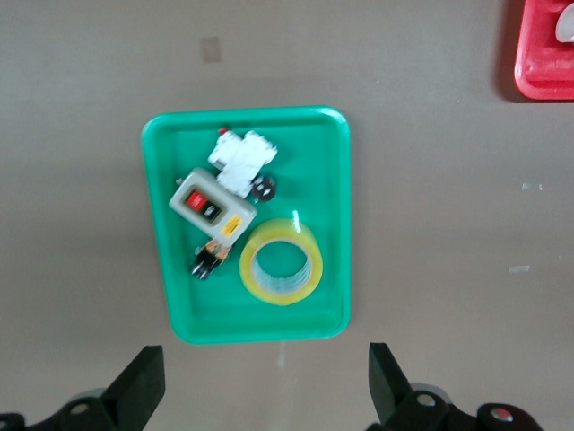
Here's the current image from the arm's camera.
[request] Still short of the tape seen at (280,291) after the jaws advance 50 centimetres straight ahead? Answer yes or no.
[reply] no
